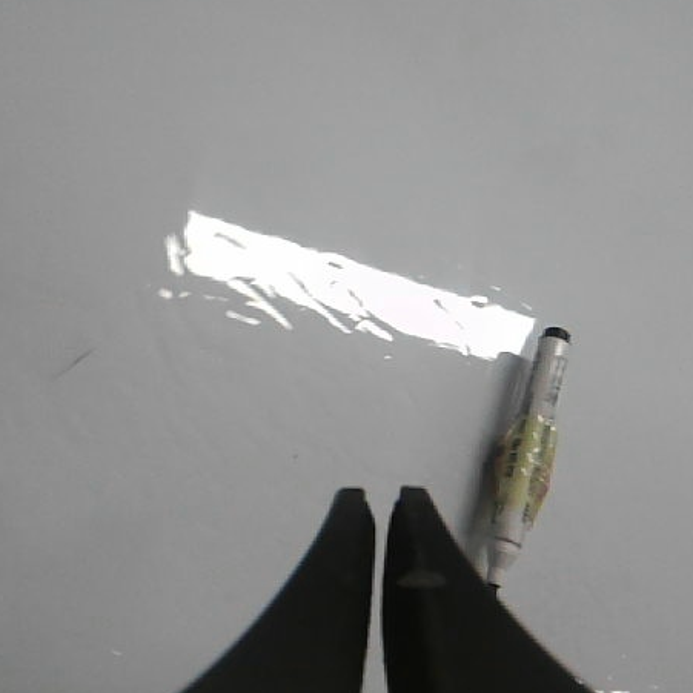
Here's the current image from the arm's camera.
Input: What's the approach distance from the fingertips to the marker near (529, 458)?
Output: Approximately 19.4 centimeters.
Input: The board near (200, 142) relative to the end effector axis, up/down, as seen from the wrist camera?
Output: 3.0 centimeters up.
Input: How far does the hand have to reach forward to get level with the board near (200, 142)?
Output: Approximately 25.0 centimeters.
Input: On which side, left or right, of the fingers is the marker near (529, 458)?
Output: Right.
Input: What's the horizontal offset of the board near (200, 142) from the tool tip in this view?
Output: 7.9 centimeters left.
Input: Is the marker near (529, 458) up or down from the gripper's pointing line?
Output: Down.
